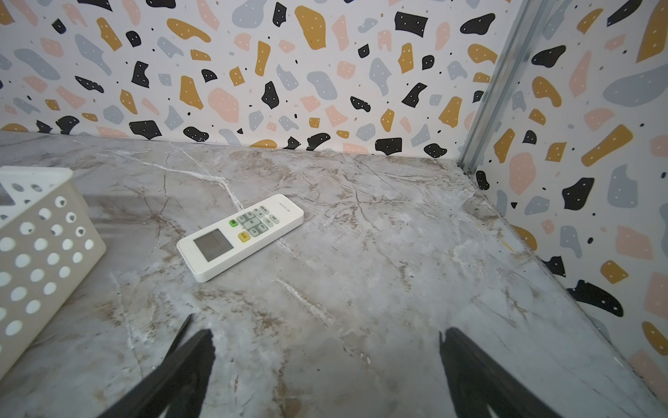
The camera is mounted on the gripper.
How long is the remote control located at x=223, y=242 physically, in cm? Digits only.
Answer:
12.7
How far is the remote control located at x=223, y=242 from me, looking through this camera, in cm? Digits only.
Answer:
24.0
